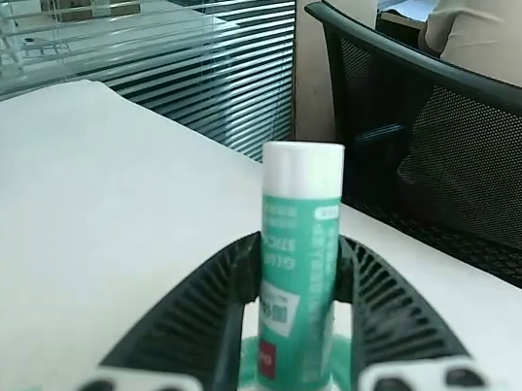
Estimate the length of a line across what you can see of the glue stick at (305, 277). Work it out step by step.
True size ≈ 2.1 cm
Edge pixels: (262, 276), (335, 278)
Size in pixels = √((335 - 262)² + (278 - 276)²) = 73 px
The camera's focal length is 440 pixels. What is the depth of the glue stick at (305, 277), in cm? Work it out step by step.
Distance = focal length · true size / size in pixels = 440 · 2.1 / 73 = 12.7 cm
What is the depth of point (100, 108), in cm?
64.7
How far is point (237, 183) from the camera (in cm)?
53.7
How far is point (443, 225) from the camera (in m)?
0.689
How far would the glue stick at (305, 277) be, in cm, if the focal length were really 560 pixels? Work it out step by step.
Distance = focal length · true size / size in pixels = 560 · 2.1 / 73 = 16.1 cm
